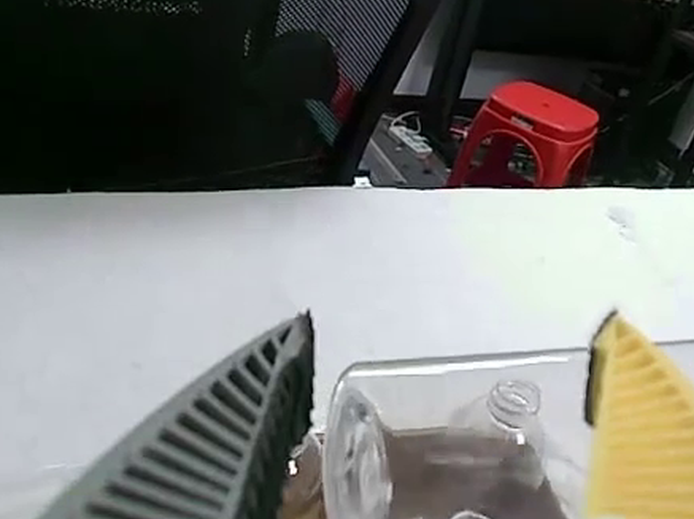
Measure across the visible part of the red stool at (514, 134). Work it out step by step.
Real span ~ 30.9 cm
Endpoints: (467, 134), (596, 134)
Apparent span = 596 - 467 = 129 px
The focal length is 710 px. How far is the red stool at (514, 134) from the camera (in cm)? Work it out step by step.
Depth = focal length * real span / apparent span = 710 * 30.9 / 129 = 170.1 cm
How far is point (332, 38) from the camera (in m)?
0.62
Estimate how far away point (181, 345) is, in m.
0.41
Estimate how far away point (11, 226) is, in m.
0.47
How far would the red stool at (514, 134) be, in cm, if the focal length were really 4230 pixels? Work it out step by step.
Depth = focal length * real span / apparent span = 4230 * 30.9 / 129 = 1013.2 cm
